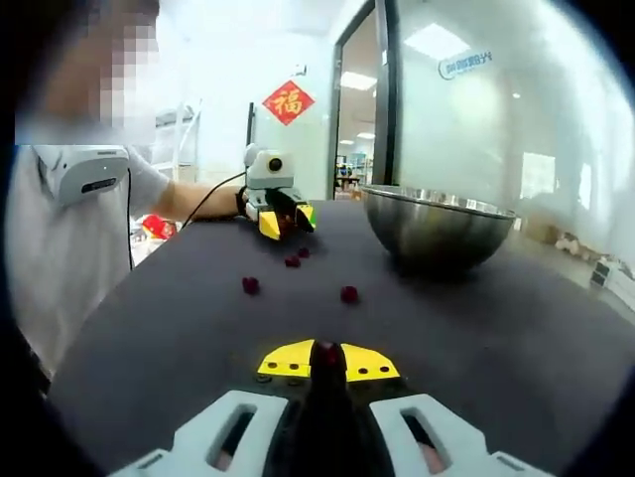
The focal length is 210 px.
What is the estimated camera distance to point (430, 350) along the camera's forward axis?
114 millimetres

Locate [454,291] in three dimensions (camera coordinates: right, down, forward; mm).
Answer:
(132, 50, 187)

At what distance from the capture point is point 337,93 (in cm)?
154.7

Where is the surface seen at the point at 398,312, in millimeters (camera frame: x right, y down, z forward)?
(57, 55, 157)

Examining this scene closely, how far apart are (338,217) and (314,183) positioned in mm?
1389

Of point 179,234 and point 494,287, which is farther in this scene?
point 179,234

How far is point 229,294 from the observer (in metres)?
0.164

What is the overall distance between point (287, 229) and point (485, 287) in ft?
1.010

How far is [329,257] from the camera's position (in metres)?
0.257

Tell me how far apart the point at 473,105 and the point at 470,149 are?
0.143 meters

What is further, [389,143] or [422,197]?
[389,143]

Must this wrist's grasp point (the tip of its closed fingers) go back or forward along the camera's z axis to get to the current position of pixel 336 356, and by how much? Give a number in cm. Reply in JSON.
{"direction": "back", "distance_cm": 2.4}

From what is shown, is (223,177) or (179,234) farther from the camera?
(223,177)

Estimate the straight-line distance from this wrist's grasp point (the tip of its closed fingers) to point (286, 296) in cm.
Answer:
6.5

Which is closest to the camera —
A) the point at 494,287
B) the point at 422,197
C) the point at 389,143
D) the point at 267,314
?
the point at 267,314

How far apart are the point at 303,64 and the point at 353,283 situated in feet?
6.930

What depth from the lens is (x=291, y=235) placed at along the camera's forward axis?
13.33 inches

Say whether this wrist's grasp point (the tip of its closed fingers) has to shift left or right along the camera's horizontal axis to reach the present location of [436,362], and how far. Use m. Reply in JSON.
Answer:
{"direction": "right", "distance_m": 0.056}

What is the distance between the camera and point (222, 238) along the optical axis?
30.1 cm

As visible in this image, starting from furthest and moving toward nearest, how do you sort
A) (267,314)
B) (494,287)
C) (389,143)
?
(389,143), (494,287), (267,314)

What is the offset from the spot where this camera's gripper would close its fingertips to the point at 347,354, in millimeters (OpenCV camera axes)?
(-1, 0, -33)

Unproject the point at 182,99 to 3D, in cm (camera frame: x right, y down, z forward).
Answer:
(-118.6, -117.1, 108.3)

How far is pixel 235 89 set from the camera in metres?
1.426

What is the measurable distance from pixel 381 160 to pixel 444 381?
0.930 m

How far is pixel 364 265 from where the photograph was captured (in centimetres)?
24.1

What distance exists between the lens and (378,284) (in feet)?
0.657

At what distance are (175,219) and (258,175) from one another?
27.2 centimetres
